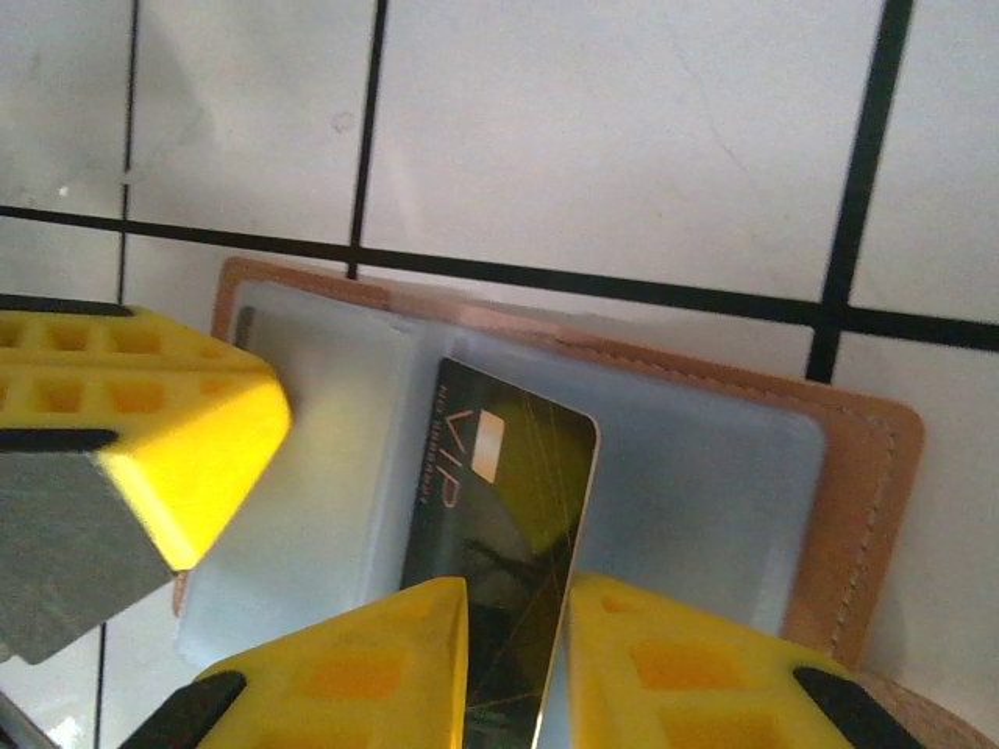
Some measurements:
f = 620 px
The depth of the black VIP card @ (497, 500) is 11 centimetres.
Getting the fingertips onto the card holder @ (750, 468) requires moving 4 centimetres right, 2 centimetres up and 1 centimetre forward.
